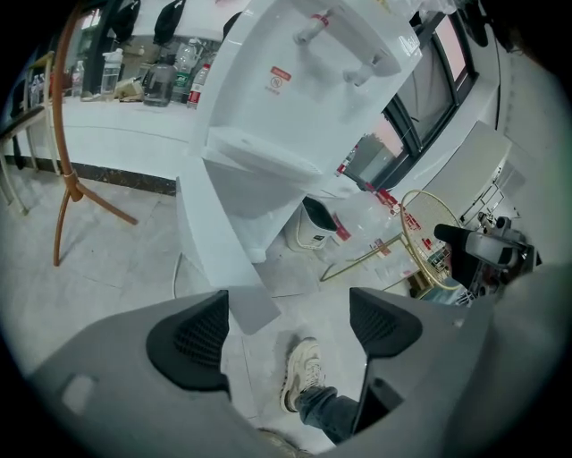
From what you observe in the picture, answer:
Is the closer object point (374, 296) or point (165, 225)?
point (374, 296)

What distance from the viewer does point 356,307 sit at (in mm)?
75

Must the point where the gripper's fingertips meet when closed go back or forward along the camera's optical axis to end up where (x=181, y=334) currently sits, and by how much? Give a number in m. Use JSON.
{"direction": "back", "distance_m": 0.072}

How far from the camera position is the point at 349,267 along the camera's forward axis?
0.608 m

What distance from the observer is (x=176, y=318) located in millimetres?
41

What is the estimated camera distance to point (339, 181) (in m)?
0.762

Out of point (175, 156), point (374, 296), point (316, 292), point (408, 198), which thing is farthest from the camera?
point (408, 198)

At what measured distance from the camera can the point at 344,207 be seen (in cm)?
70.3

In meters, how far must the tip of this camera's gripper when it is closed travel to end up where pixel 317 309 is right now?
0.577

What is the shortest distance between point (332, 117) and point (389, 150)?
138.0 centimetres

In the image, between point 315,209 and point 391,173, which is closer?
point 315,209

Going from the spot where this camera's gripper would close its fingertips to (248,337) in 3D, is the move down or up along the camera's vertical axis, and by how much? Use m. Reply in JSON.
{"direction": "down", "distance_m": 0.319}

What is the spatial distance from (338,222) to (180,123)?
839 mm

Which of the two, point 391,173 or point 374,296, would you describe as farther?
point 391,173

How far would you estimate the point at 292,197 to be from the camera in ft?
1.260

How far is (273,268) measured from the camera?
1.984 ft

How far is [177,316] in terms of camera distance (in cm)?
4.3

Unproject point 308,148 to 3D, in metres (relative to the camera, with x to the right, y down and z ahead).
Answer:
(0.045, -0.166, 0.262)

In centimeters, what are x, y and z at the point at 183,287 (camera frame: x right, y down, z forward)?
(-34.8, 20.4, 36.4)

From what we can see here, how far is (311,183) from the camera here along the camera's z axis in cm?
30.4

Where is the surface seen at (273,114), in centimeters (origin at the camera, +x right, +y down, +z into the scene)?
(-2.4, -20.0, 20.0)

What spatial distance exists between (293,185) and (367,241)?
0.576 m

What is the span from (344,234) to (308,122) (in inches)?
22.94

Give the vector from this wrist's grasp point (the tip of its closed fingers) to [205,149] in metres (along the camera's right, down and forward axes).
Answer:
(-0.149, -0.185, 0.081)

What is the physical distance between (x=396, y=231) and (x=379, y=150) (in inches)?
32.67

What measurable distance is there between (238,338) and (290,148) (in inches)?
22.07

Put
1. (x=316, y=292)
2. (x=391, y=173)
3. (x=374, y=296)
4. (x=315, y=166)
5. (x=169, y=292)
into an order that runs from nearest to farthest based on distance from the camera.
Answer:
1. (x=374, y=296)
2. (x=315, y=166)
3. (x=169, y=292)
4. (x=316, y=292)
5. (x=391, y=173)
